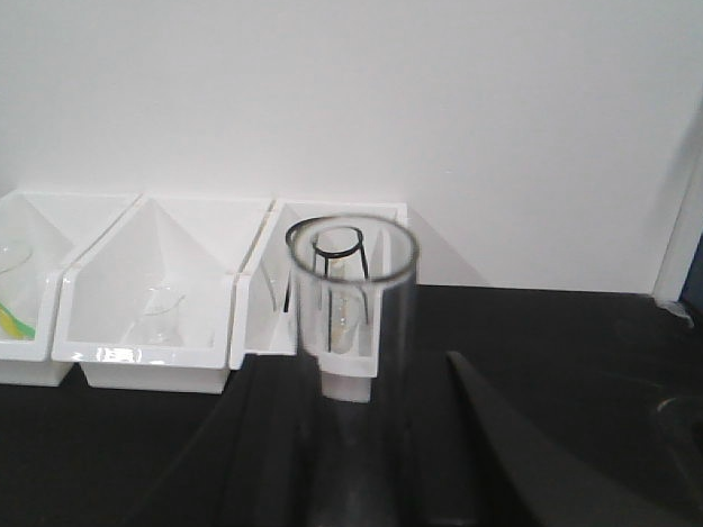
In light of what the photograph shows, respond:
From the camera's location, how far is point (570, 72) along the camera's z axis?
572mm

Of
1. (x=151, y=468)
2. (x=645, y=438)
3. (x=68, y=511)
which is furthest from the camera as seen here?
(x=645, y=438)

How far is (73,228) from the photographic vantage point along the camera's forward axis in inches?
27.04

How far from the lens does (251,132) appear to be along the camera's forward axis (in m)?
0.62

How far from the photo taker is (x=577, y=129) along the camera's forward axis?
1.976 feet

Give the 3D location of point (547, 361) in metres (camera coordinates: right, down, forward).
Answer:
(0.203, 0.102, 0.588)

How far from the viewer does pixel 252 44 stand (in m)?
0.58

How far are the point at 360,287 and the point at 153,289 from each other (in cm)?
62.3

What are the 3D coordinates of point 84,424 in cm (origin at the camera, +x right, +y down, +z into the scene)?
(-23.8, 14.4, 50.7)

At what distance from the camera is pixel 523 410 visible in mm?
530

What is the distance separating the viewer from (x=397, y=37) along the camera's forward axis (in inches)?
22.21

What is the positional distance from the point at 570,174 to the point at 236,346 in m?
0.41

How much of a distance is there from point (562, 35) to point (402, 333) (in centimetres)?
55.4

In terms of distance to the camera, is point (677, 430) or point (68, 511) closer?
point (68, 511)

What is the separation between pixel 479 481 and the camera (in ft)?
0.26

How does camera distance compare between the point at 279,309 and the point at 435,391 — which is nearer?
the point at 435,391

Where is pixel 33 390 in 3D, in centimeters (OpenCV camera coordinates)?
(-30.4, 12.1, 54.2)

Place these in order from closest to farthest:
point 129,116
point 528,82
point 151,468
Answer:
point 151,468, point 528,82, point 129,116

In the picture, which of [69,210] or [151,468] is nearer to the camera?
[151,468]

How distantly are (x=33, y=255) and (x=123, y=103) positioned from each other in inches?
7.44

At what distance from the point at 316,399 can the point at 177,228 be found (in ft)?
2.02

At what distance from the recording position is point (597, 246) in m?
0.67

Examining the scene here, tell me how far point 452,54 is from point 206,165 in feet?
0.99
